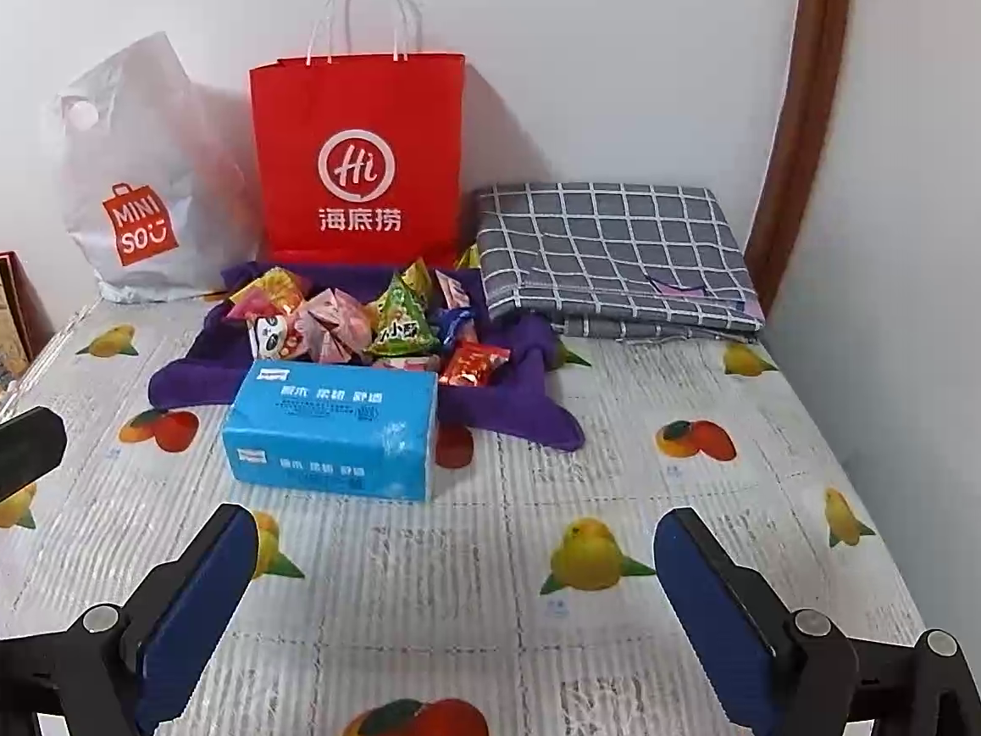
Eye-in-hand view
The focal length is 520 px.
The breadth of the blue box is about 4 inches.
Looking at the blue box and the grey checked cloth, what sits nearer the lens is the blue box.
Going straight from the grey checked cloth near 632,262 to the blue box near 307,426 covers 17 inches.
